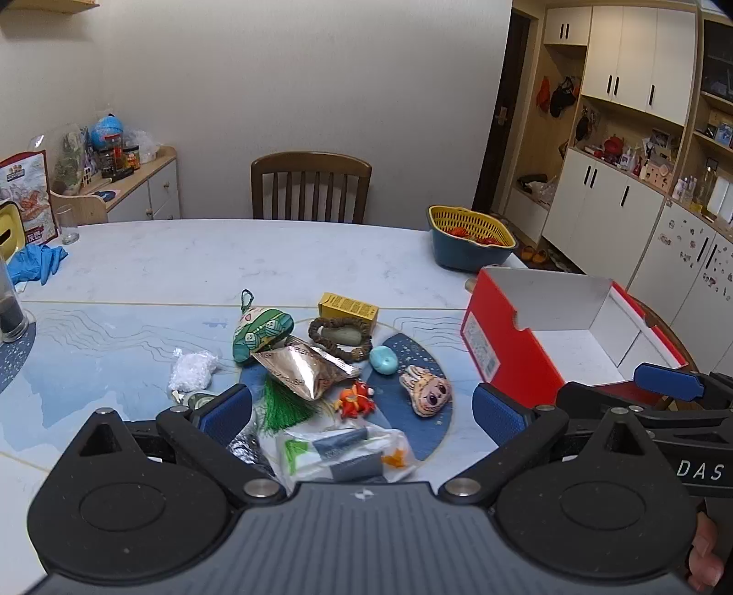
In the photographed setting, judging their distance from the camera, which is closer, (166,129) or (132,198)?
(132,198)

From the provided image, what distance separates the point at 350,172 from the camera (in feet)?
4.03

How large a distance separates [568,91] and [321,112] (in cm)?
257.8

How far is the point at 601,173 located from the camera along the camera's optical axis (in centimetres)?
183.7

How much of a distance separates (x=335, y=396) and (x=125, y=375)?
0.26 m

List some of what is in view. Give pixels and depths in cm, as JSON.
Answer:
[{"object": "foil packet", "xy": [305, 371], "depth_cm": 33.8}, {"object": "tabletop", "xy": [275, 256], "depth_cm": 59.5}]

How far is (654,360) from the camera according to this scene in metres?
0.37

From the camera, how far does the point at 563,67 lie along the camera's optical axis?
7.226ft

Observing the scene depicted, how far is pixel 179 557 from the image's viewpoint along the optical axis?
0.04 meters

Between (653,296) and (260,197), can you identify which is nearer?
(260,197)

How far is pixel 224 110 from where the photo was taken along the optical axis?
1073 mm

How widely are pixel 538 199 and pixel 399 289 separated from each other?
2645mm

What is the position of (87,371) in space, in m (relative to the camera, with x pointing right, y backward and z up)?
(-0.350, -0.324, -0.085)

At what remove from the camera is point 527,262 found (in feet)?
8.39

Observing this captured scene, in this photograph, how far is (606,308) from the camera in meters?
0.49

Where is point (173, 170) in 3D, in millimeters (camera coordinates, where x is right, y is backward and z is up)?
(-737, -1115, 524)

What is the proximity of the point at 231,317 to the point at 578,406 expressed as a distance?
1.406 feet

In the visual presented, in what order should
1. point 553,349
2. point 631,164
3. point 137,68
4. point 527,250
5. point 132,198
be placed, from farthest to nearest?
point 527,250 → point 631,164 → point 137,68 → point 132,198 → point 553,349
